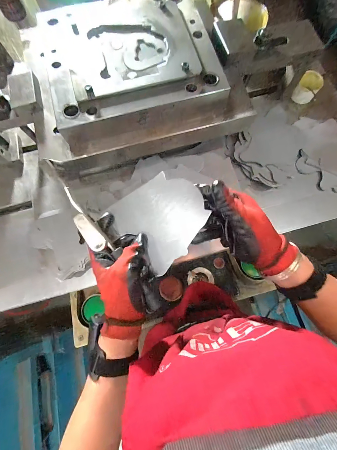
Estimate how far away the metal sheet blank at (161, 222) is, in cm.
33.2
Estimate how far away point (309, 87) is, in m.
0.60
